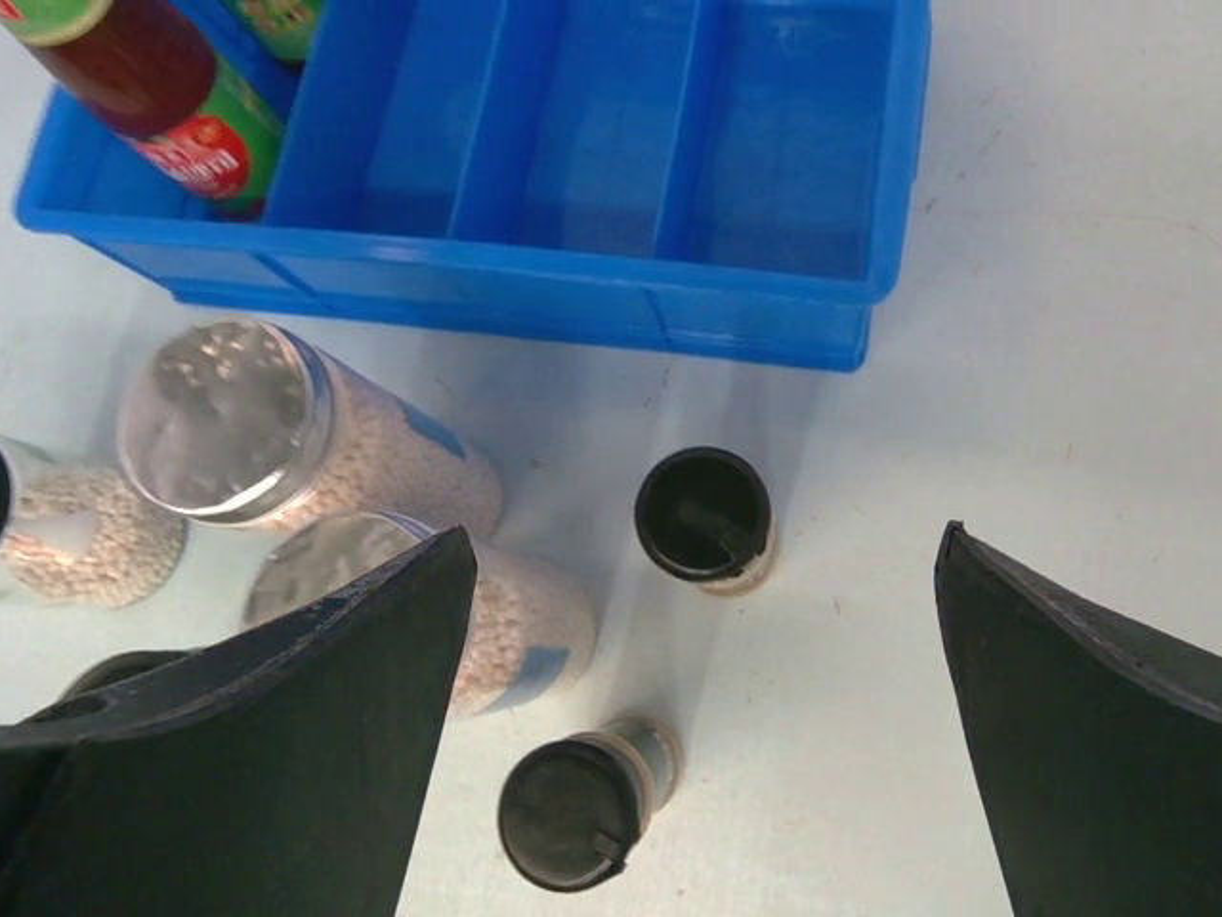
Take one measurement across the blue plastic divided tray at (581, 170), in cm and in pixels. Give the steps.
Actual span ≈ 34.6 cm
Opposite edges: (23, 184), (909, 184)
Span in pixels = 909 - 23 = 886 px
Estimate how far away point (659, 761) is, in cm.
29.8
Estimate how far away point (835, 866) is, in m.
0.316
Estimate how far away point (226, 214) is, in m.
0.371
